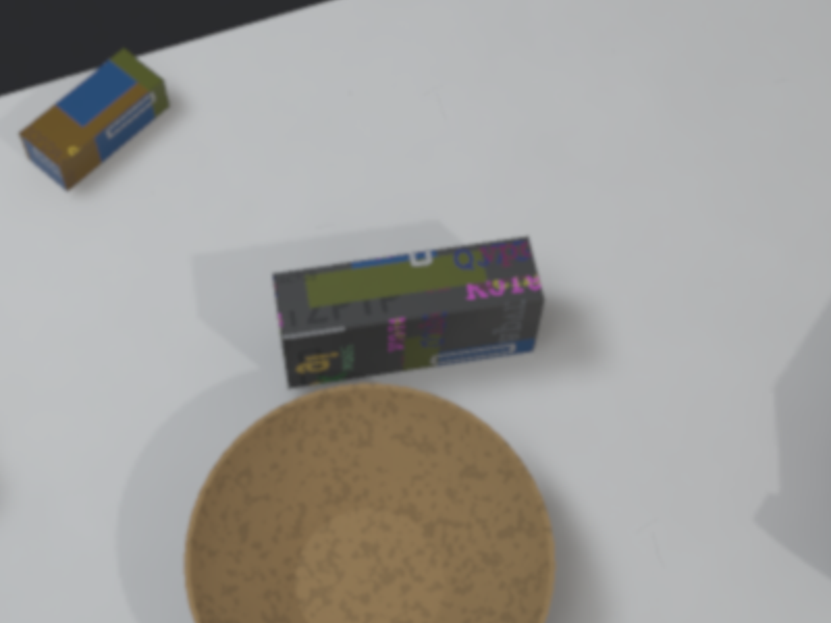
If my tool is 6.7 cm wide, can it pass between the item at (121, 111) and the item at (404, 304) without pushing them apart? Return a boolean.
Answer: True
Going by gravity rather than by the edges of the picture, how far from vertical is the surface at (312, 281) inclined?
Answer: 90°
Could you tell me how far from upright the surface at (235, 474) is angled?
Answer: 42°
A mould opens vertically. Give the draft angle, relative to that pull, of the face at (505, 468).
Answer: 41°
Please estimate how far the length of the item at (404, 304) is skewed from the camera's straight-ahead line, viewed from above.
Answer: 77°
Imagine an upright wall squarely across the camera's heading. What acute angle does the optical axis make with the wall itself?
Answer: 28°
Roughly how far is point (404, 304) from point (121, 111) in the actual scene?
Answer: 16.7 cm
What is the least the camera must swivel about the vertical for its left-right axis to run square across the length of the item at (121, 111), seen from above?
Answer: 39°
